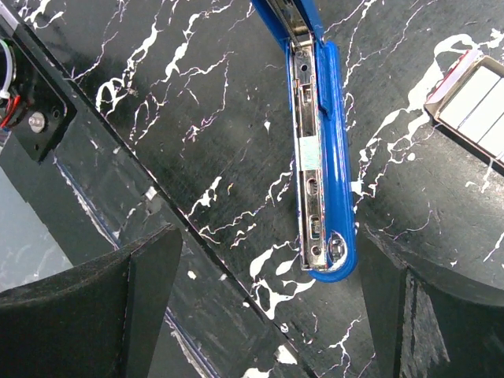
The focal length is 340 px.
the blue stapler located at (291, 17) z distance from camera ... 18.2cm
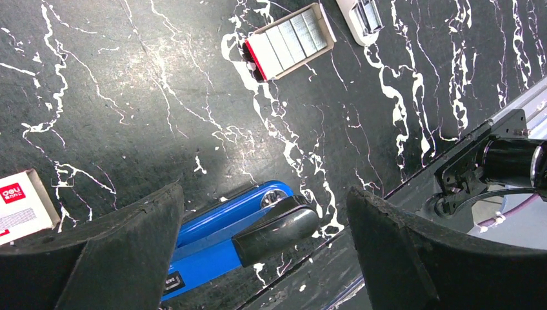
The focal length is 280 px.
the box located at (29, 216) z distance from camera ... 16.5cm
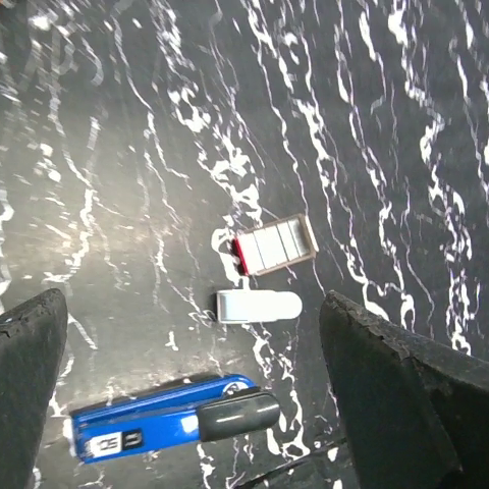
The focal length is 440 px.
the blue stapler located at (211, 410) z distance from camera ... 31.3cm
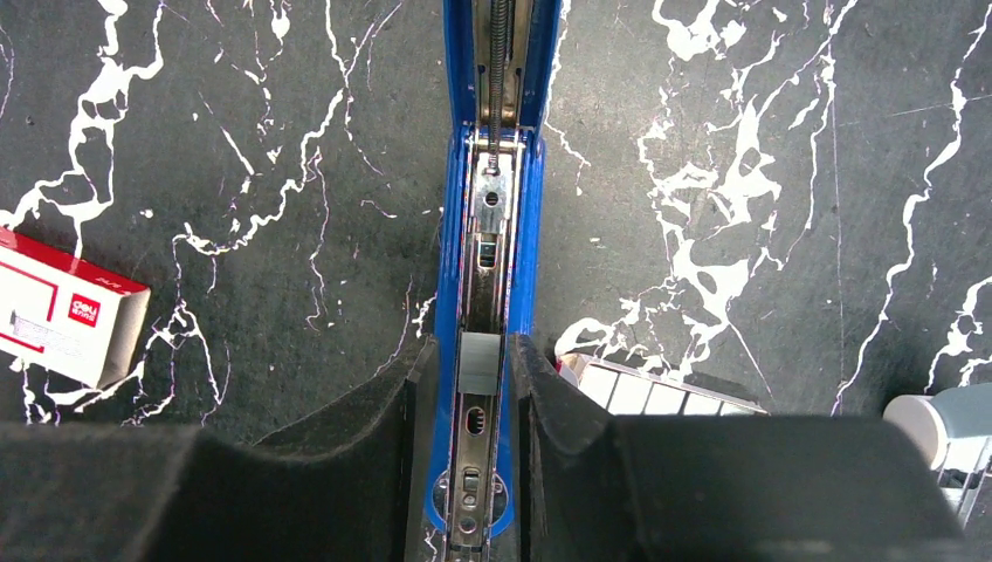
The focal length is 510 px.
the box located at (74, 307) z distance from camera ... 17.2cm
